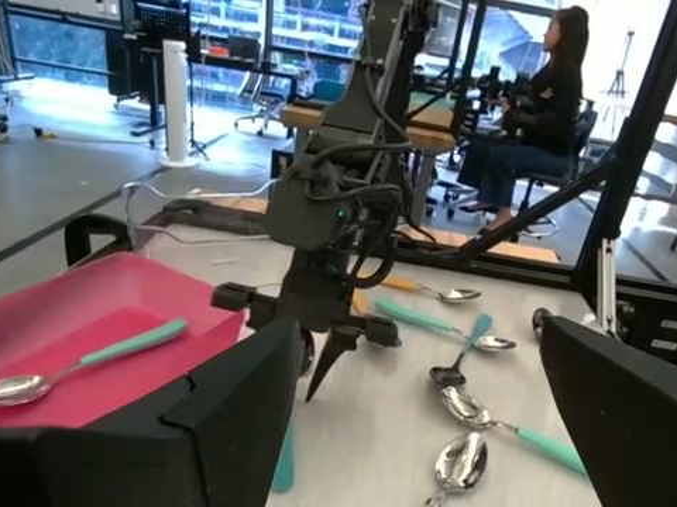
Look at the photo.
what is the distance from camera to pixel (19, 168) minus the distance to pixel (611, 273)
Tell me briefly.
Looks like 243.9 centimetres.

what is the distance from camera to pixel (573, 183) minus the distance to pixel (209, 437)
Tell me briefly.
Looks like 62.9 centimetres.

what is the distance from camera to pixel (492, 189) minus the distance to pixel (468, 326)
Tell me briefly.
Looks like 204.2 centimetres.

How far back from the lens is pixel (573, 372)? Tell me briefly.
It's about 8.7 centimetres away.

Please compute the straight-line distance between pixel (611, 273) and pixel (573, 183). Tell me briefly.
15.6 centimetres

How distant is pixel (492, 189) from pixel (573, 372)? Tell me briefly.
About 274.4 centimetres apart.

Pixel (209, 437) from pixel (19, 168), distance? Tell me briefly.
Best guess: 371.8 centimetres.

